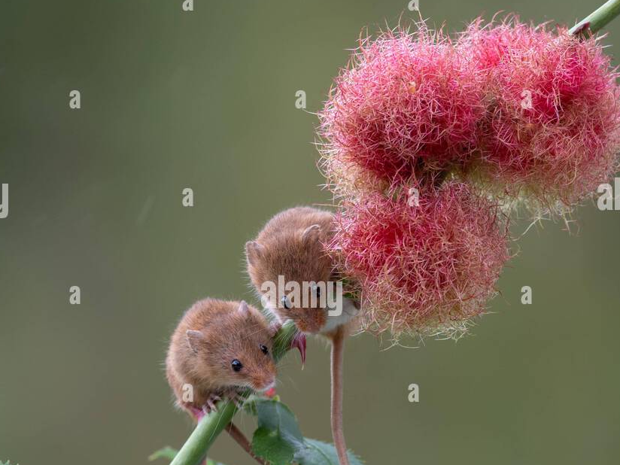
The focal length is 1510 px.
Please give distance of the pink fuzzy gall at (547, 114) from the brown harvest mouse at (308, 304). around 7.5 centimetres
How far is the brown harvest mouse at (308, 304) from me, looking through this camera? around 37.8 centimetres
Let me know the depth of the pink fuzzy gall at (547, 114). around 35.8 centimetres
